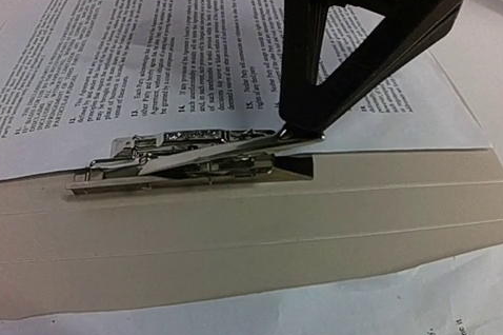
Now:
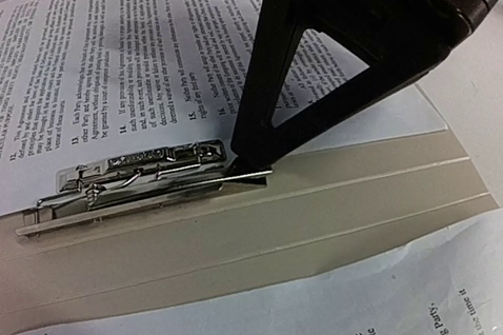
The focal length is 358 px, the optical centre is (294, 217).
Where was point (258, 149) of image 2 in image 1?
moved
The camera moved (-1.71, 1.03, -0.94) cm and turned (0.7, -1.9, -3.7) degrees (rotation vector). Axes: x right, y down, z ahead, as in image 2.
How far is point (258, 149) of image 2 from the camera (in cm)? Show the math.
In image 1: it moved, so can't triangulate
Estimated depth: about 14.2 cm
